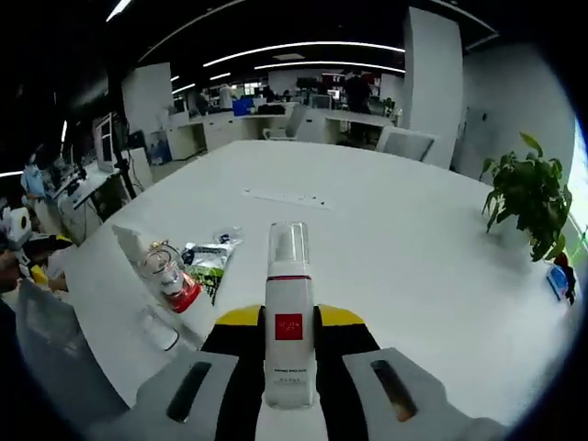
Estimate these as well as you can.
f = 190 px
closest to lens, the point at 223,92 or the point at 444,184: point at 444,184
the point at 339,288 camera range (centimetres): 29.7
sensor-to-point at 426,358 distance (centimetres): 17.4
